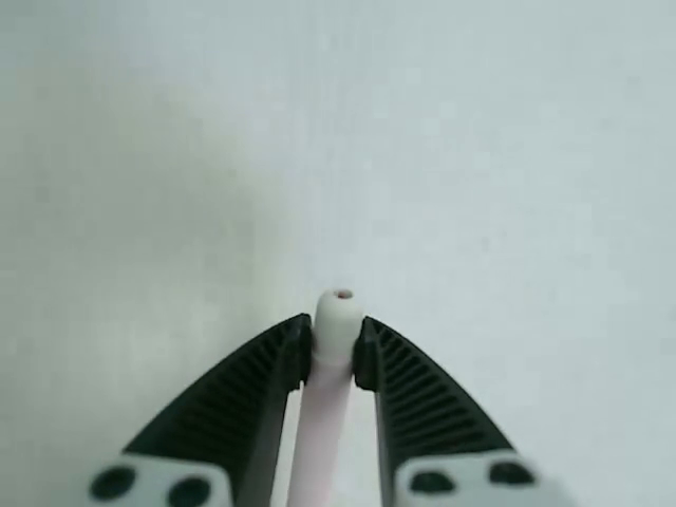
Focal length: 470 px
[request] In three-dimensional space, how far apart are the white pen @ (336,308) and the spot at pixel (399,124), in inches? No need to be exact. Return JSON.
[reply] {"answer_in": 3}
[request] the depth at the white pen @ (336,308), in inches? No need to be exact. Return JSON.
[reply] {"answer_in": 5}
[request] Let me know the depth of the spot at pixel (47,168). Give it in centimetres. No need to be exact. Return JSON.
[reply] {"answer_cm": 17}
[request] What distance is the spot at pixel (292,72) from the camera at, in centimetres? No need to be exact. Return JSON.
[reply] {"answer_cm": 17}
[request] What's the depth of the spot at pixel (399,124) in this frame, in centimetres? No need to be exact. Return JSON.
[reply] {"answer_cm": 18}
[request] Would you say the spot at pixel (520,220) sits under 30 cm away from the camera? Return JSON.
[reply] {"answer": true}
